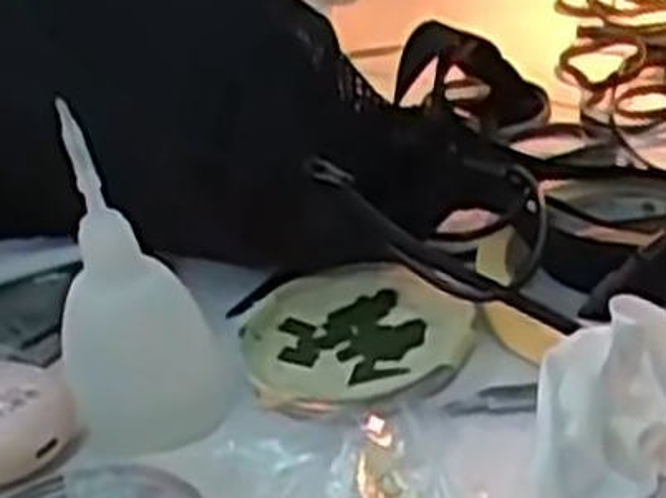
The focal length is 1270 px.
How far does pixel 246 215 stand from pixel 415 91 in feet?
0.42

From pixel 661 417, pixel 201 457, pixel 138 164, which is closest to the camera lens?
pixel 661 417

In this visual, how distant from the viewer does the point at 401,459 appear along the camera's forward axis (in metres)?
0.39

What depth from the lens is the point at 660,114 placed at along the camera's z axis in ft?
1.82

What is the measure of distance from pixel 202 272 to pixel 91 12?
0.354 feet

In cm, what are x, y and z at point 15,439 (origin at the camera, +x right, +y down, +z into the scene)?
(-9.8, 5.9, 40.6)

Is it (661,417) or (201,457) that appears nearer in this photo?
(661,417)

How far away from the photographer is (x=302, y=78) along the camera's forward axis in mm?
483

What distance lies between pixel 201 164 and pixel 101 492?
139 millimetres

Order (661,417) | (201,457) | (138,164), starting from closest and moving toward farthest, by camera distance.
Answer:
(661,417)
(201,457)
(138,164)

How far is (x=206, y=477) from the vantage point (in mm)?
390

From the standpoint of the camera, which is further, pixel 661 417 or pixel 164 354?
pixel 164 354

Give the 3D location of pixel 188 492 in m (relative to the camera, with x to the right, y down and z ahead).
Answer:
(-0.044, 0.073, 0.387)

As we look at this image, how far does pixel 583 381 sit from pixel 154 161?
0.21 metres

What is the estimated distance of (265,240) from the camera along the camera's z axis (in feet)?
1.59

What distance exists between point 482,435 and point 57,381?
0.14 m

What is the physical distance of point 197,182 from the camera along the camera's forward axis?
0.48 metres

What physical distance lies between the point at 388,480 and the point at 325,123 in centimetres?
15.6

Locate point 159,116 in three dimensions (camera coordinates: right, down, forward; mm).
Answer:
(-64, -50, 493)

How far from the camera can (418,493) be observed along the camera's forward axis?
1.216ft

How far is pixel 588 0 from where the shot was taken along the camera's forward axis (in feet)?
2.20

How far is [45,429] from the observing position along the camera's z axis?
411mm
